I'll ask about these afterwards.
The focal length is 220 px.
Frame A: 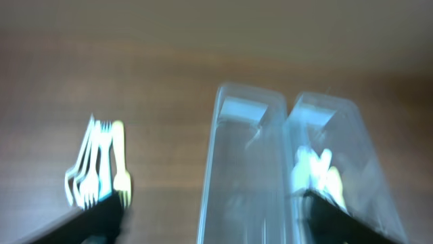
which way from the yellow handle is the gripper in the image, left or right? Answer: right
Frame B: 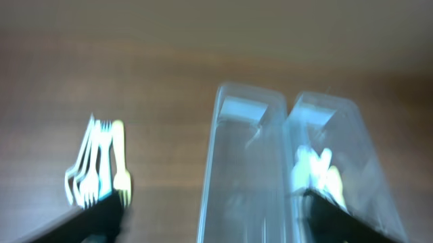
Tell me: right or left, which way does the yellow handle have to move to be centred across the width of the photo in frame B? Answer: right
